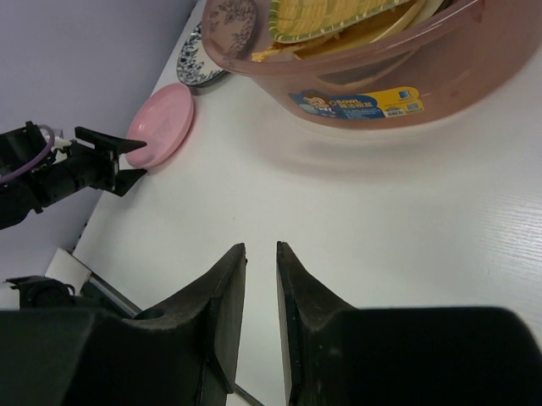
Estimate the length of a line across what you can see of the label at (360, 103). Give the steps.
Actual size: about 13.6 cm
Edge pixels: (299, 106), (421, 101)
Apparent size = sqrt((421 - 299)^2 + (106 - 101)^2) = 122 px
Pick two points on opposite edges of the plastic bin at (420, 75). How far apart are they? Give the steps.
Actual size: about 32.0 cm
Edge pixels: (218, 64), (522, 64)
Apparent size = 522 - 218 = 304 px
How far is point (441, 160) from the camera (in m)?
0.353
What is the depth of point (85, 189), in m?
0.797
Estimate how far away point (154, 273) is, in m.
0.550
